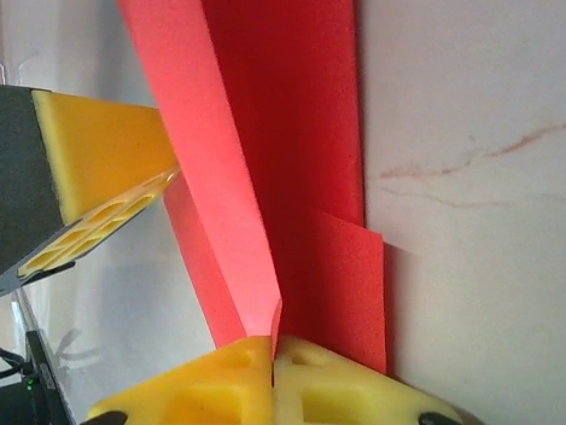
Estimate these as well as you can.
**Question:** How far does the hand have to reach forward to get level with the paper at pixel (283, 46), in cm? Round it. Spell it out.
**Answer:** Two centimetres.

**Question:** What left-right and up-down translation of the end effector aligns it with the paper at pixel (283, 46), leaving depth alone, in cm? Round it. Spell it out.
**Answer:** Right zero centimetres, up six centimetres.

